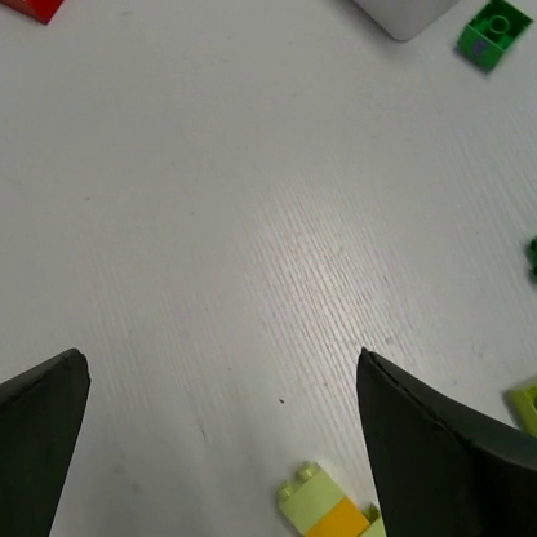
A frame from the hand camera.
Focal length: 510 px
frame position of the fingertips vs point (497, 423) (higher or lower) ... Higher.
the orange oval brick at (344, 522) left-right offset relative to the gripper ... Right by 6 cm.
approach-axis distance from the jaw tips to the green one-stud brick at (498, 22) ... 28 cm.
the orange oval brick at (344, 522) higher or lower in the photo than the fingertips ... Lower.
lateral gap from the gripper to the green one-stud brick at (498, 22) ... Right by 17 cm.
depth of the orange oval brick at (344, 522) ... 27 cm.
